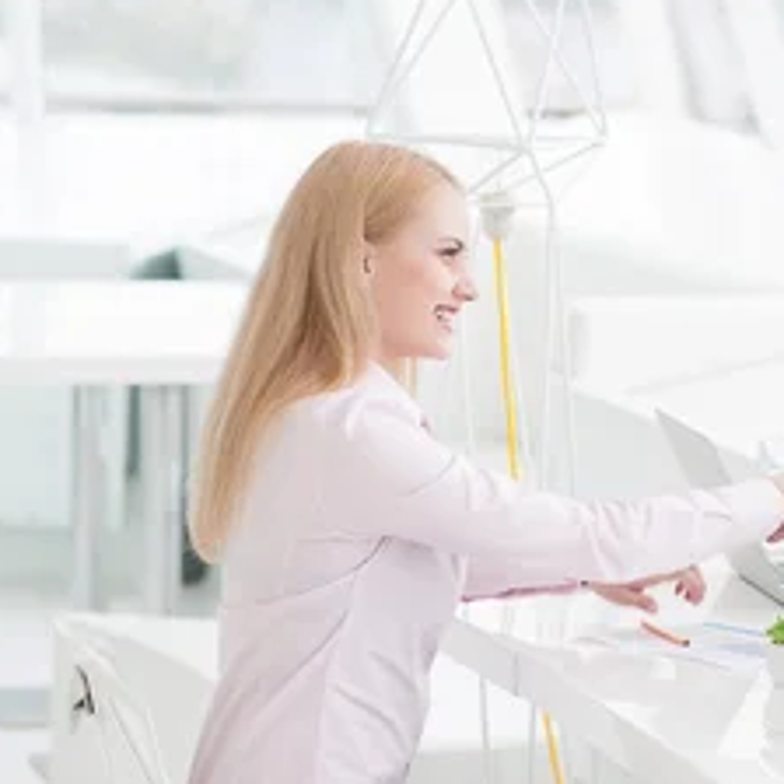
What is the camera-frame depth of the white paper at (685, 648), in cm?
320.1
